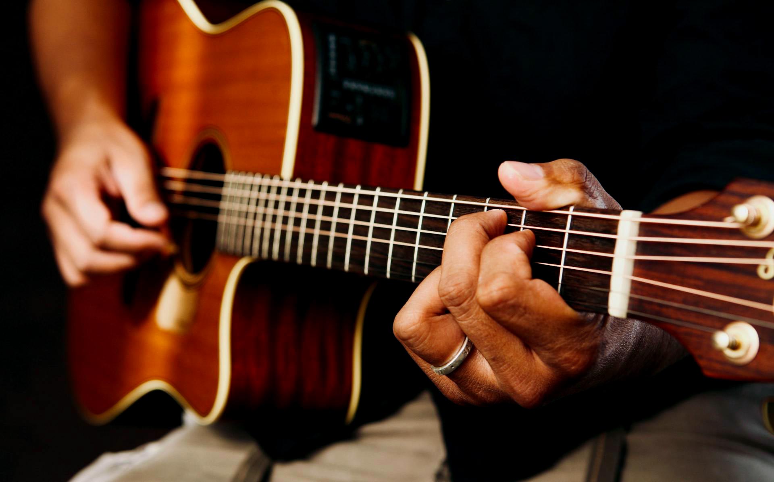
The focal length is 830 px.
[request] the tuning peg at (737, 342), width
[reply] roughly 0.7 in
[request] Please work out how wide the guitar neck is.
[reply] roughly 1.8 in
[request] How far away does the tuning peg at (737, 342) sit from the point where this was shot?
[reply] roughly 12.4 in
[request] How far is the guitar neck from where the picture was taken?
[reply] roughly 16.5 in
